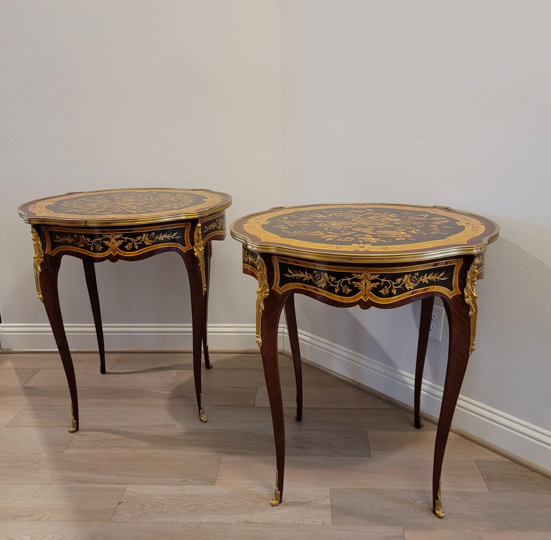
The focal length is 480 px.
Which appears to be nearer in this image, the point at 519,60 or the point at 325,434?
the point at 519,60

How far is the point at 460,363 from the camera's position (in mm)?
1264

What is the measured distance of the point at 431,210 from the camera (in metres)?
1.62

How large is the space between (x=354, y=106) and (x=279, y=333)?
1197 millimetres

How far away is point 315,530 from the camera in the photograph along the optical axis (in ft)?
4.38

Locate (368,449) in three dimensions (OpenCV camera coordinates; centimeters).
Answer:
(33, 63, 169)

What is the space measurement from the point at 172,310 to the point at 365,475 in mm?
1340

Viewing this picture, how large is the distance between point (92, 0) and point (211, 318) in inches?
62.5

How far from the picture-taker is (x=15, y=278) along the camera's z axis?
2490 mm

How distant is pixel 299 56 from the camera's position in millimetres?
2104

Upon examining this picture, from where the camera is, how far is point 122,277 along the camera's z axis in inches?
97.4

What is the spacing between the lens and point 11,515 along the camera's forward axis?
1.42 m

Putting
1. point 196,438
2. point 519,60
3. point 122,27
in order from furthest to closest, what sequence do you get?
point 122,27
point 196,438
point 519,60

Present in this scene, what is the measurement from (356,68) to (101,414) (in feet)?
5.64

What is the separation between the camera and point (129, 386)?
2.19m

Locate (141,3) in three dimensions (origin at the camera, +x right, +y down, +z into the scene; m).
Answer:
(-0.60, -1.19, 2.16)

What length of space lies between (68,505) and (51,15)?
6.70ft

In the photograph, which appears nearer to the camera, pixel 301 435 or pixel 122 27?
pixel 301 435

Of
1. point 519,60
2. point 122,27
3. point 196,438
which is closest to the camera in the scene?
point 519,60

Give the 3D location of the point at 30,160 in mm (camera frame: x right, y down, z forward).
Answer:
(-1190, -533, 2338)

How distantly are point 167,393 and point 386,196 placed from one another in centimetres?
126

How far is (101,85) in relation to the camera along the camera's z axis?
2.25 meters

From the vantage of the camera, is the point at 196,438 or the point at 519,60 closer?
the point at 519,60
